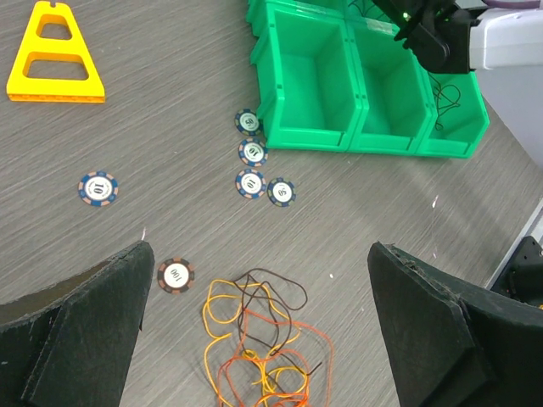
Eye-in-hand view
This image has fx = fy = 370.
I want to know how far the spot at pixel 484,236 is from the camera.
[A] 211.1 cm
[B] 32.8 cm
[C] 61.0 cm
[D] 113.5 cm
[C]

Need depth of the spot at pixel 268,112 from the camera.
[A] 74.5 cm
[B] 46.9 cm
[B]

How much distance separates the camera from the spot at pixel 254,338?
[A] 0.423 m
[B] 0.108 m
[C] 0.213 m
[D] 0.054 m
[A]

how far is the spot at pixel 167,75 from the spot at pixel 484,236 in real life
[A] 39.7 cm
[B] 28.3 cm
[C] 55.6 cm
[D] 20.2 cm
[C]

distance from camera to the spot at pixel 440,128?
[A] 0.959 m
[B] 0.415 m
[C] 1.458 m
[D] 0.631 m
[D]

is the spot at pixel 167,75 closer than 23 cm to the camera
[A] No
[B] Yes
[A]

